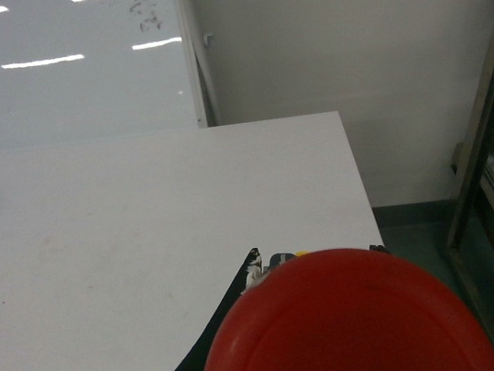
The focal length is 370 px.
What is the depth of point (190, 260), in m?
0.45
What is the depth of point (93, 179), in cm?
59.9
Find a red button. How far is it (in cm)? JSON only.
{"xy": [354, 326], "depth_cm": 6.9}
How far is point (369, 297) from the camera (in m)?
0.07
